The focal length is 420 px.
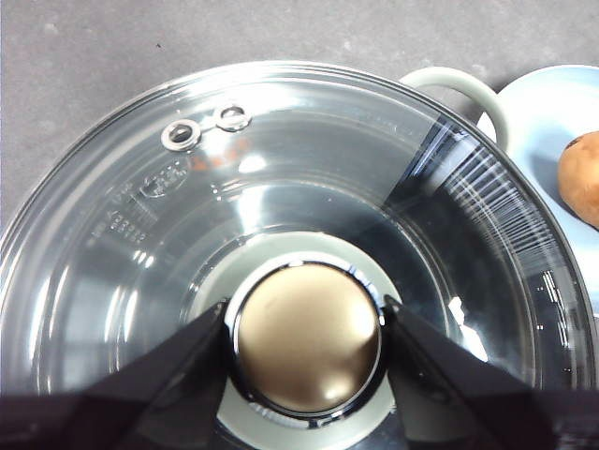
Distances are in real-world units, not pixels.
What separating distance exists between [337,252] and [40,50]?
348 mm

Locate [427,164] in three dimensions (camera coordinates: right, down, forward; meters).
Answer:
(0.058, -0.029, 0.204)

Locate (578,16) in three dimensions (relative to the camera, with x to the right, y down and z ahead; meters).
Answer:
(0.252, -0.193, 0.392)

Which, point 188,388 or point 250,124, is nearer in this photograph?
point 188,388

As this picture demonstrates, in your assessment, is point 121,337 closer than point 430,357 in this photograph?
No

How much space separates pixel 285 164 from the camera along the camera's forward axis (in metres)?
0.208

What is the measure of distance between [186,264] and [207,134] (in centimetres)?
6.3

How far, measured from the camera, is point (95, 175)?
0.608ft

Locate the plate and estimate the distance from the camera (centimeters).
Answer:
(547, 112), 35.9 centimeters

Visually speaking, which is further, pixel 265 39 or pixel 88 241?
pixel 265 39

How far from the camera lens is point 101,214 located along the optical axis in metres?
0.187

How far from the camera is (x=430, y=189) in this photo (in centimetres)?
20.6

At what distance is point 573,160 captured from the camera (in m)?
0.308

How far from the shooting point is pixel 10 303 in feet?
0.557

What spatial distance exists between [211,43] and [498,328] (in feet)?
1.021

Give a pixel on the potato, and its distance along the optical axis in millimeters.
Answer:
[582, 178], 302 millimeters

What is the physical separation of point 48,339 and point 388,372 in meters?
0.139

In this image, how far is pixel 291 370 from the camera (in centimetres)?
11.3

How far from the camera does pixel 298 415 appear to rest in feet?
0.370
